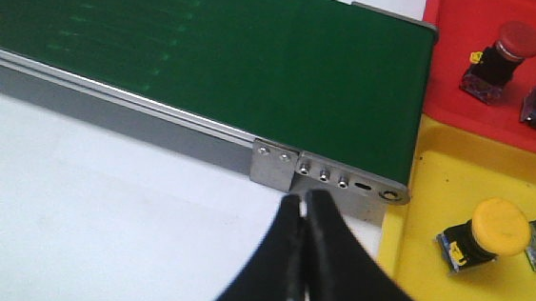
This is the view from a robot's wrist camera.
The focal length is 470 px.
> By how much should the gripper move forward to bring its tips level with the yellow tray at (476, 170)?
Around 0.262 meters forward.
> How far across, left or right, is the yellow tray at (476, 170) from the jaws?
Best guess: 0.145 meters to the right.
